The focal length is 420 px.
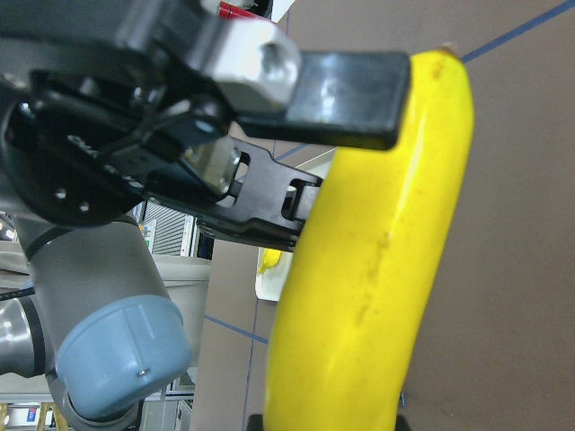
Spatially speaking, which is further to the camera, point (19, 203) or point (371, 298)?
point (19, 203)

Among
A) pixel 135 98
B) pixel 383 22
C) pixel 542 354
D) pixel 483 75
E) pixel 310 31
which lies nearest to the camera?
pixel 135 98

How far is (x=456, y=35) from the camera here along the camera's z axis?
506mm

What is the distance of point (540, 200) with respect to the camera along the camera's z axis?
1.242ft

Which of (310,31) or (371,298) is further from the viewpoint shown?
(310,31)

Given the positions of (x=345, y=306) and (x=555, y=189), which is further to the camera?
(x=555, y=189)

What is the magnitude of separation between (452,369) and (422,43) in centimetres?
41.5

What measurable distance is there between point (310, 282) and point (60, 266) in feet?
0.708

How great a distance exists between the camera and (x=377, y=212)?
11.4cm

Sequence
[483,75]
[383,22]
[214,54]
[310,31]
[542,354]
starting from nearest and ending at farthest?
[214,54], [542,354], [483,75], [383,22], [310,31]

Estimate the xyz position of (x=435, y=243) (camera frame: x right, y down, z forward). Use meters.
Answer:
(0.041, 0.008, 0.117)

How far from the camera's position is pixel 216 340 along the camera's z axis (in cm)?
111.6

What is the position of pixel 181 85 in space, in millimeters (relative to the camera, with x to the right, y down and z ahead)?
(-28, -33, 107)

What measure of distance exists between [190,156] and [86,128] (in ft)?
0.127

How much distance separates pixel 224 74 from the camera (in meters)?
0.099

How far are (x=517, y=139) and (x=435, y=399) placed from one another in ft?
0.930

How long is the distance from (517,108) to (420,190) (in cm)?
37.3

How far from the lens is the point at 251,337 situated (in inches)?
36.08

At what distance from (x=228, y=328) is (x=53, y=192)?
0.940 meters

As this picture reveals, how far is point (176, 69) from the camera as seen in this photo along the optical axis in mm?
102

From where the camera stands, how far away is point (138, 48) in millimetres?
97

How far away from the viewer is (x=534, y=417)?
35.1cm

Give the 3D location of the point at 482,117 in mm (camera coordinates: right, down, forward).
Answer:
(211, -106, 453)
